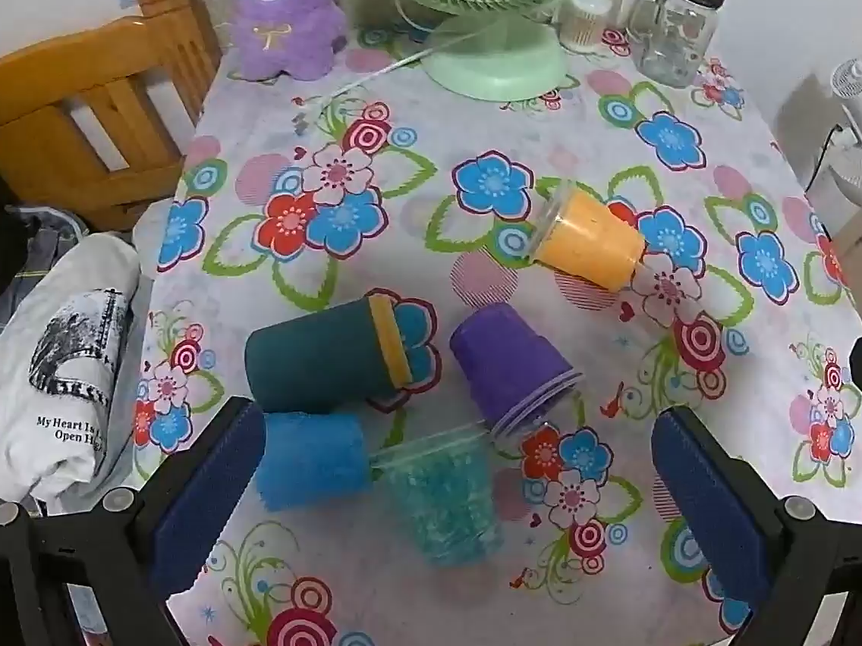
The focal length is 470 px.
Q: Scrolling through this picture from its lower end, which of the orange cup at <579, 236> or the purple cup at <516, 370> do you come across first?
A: the purple cup
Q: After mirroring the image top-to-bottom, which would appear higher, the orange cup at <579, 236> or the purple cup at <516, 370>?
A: the purple cup
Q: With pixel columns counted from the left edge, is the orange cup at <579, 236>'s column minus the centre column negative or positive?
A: positive
